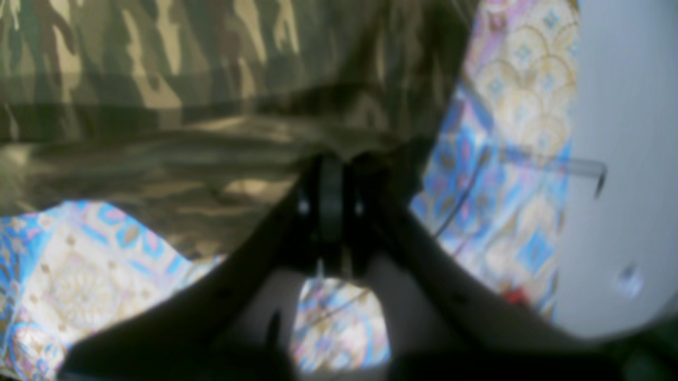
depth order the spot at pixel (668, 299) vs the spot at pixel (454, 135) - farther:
The spot at pixel (668, 299).
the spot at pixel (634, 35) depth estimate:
0.213 m.
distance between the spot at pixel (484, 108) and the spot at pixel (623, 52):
0.114 m.
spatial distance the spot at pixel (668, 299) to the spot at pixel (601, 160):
0.156 m.
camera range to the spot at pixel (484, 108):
0.217 m.
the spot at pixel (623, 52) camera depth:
0.215 m.
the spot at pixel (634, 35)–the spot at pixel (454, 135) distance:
0.154 m.
